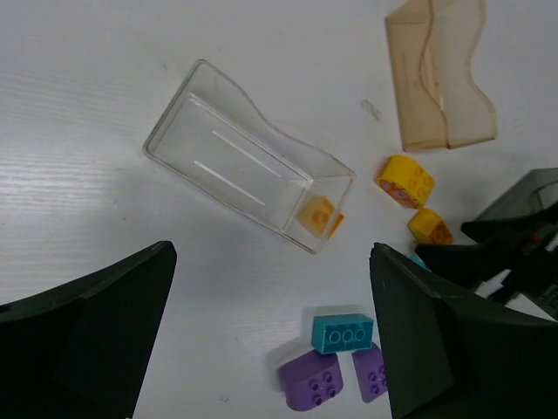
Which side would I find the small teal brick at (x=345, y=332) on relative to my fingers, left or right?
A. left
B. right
B. right
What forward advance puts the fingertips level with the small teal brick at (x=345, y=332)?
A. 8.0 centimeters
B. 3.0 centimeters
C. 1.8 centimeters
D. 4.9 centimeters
D. 4.9 centimeters
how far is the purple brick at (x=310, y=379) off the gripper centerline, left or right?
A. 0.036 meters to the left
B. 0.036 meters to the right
B. 0.036 meters to the right
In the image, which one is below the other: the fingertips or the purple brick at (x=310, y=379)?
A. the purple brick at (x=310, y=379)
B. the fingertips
A. the purple brick at (x=310, y=379)
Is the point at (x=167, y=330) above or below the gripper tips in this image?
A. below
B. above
A. below
